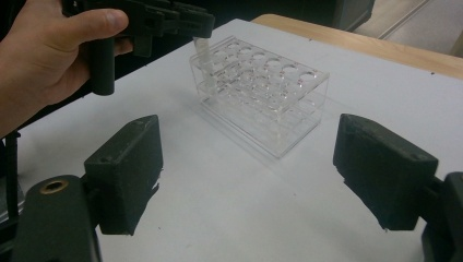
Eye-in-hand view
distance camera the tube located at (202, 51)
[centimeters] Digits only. 28.4
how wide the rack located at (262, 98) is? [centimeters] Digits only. 10.5
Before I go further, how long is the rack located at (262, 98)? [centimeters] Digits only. 17.4
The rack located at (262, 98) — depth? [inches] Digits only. 9.4
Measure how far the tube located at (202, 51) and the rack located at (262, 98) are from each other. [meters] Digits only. 0.101
